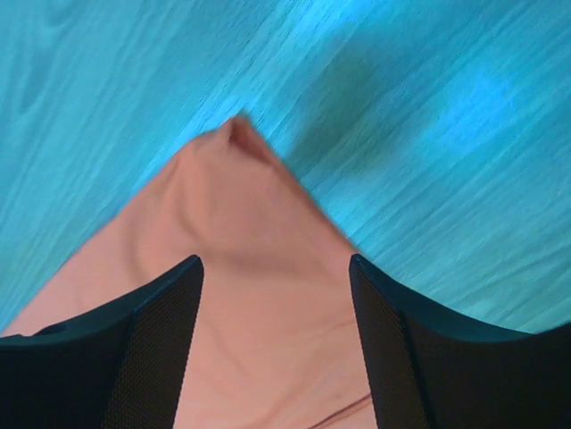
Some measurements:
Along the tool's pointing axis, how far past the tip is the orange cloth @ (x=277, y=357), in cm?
0.5 cm
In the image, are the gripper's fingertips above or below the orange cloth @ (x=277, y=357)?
above
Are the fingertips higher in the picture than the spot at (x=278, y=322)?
yes
